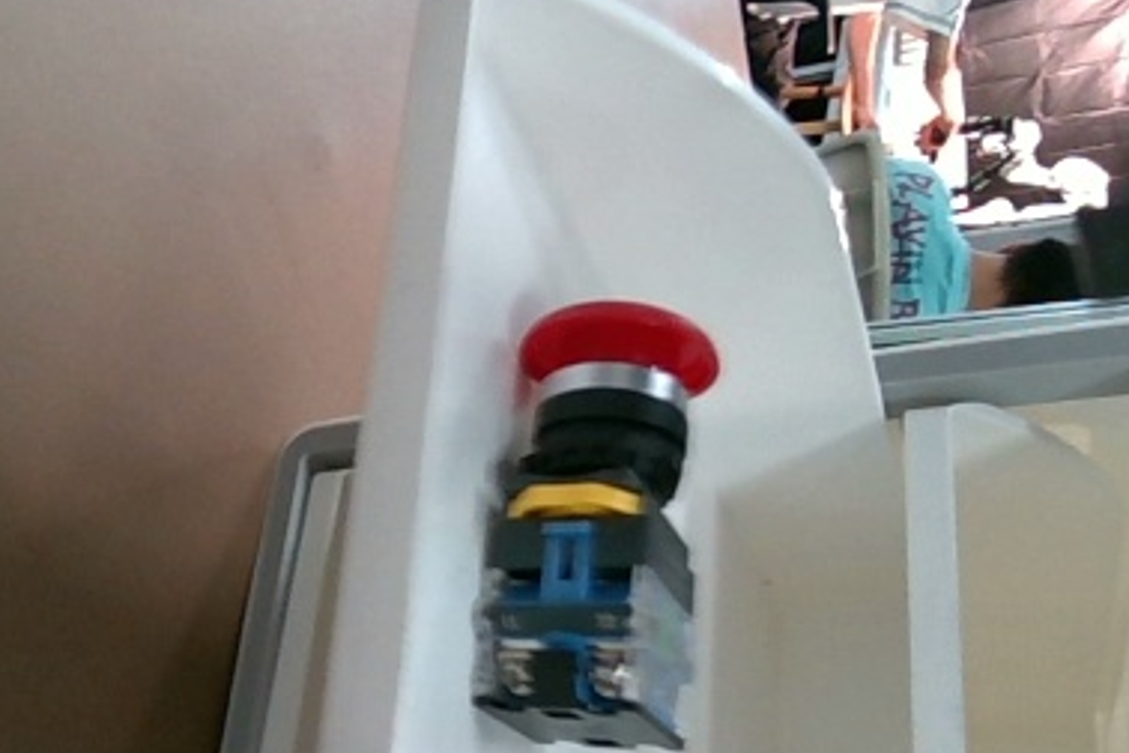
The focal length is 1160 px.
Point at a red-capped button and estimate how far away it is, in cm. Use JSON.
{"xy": [604, 333], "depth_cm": 22.2}
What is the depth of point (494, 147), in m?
0.23
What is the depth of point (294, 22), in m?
0.44
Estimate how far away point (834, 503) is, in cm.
34.1
